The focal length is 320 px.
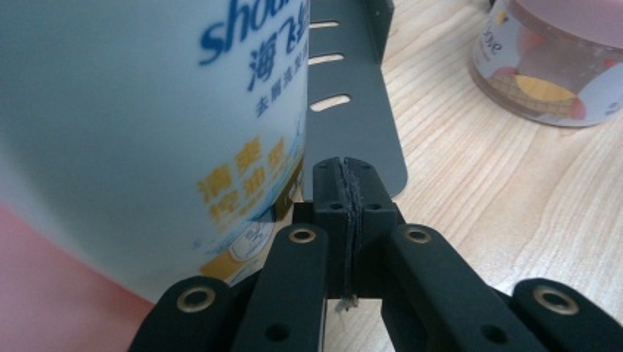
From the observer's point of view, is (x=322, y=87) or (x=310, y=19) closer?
(x=322, y=87)

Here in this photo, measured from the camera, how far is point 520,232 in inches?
5.74

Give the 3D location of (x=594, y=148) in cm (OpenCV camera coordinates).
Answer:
(15.8, -1.6, 17.7)

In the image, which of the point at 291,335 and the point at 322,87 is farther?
the point at 322,87

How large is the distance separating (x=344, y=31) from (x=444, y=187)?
0.451ft

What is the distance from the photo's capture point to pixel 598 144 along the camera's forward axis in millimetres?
179

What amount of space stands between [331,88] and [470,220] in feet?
0.35

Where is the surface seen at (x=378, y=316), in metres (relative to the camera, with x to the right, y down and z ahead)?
(0.026, 0.054, 0.123)

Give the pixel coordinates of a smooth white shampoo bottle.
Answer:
(138, 125)

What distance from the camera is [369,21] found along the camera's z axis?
233 millimetres

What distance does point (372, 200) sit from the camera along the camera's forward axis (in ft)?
0.27

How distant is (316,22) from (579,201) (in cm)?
19.6

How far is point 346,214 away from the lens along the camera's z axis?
0.261 feet

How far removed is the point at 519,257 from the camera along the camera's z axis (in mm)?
139

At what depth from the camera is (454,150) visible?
0.17m

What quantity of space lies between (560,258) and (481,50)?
127 mm

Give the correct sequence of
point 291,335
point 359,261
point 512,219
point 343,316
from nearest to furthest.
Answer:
1. point 291,335
2. point 359,261
3. point 343,316
4. point 512,219

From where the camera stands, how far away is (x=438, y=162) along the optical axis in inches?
6.58
